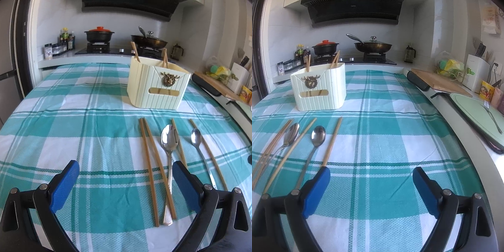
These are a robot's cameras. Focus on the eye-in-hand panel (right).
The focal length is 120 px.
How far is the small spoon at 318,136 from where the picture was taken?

approx. 22.4 cm

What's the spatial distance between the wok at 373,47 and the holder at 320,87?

approx. 71.1 cm

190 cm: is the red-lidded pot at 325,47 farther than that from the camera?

no

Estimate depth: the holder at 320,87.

approx. 28.8 cm

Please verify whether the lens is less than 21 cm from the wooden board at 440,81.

no

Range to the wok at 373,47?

approx. 77.4 cm

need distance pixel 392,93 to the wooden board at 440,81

approx. 23.2 cm

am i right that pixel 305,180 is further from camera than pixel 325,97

no

